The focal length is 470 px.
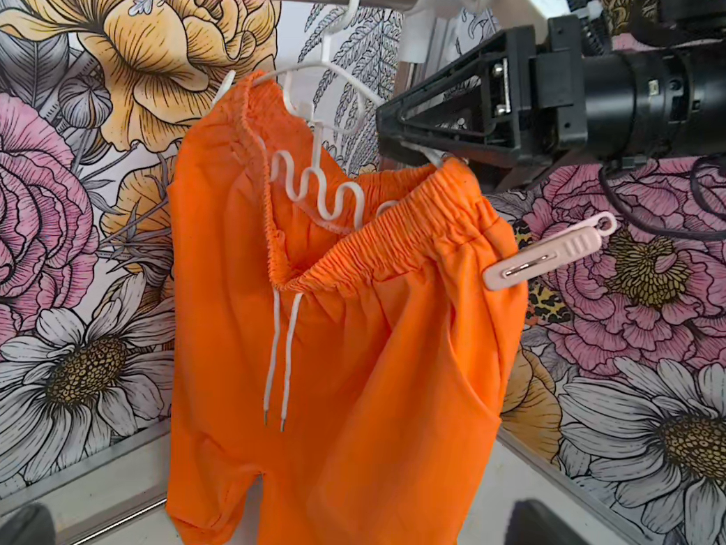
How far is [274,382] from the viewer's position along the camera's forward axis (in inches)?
17.20

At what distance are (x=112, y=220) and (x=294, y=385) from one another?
0.28 metres

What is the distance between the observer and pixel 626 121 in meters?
0.27

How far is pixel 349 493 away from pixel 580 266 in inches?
19.85

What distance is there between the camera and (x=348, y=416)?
35.6 centimetres

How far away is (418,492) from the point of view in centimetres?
32.0

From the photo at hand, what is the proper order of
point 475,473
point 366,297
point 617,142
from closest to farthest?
point 617,142
point 475,473
point 366,297

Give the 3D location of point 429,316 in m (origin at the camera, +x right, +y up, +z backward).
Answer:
(0.039, -0.026, -0.306)

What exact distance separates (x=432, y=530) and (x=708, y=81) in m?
0.29

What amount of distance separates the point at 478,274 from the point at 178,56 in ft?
1.32

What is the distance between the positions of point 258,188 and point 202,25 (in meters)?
0.22

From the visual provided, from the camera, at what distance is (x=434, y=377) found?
0.30 meters

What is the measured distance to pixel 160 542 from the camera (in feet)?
1.73

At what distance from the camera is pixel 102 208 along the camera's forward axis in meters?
0.49

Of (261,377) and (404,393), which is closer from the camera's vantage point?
(404,393)

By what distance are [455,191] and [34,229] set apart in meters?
0.42

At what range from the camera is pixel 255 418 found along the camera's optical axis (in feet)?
1.65

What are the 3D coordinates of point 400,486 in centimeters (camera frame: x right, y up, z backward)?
(2.2, -13.5, -32.7)

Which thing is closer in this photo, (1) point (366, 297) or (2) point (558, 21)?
(2) point (558, 21)

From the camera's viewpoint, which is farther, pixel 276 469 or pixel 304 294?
pixel 276 469

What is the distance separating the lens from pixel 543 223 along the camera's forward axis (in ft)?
2.43

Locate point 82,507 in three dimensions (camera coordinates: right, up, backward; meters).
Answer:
(-0.349, -0.274, -0.537)

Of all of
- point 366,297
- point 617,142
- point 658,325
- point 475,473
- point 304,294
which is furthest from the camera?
point 658,325
